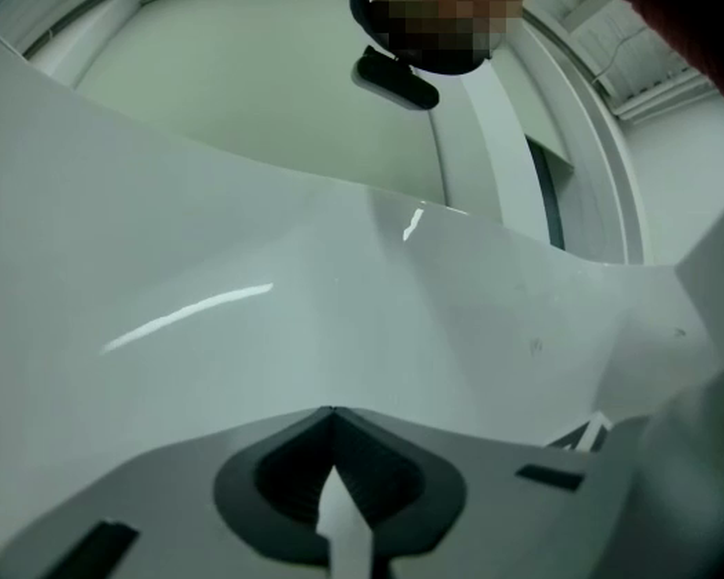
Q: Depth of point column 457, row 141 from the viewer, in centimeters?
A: I'd say 50.8 cm.
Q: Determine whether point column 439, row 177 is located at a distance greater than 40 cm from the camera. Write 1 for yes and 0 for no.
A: 1
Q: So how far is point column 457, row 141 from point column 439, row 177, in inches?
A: Just about 4.7 in.
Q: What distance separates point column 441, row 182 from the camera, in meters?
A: Roughly 0.559 m from the viewpoint.
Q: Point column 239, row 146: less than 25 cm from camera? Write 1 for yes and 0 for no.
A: 0
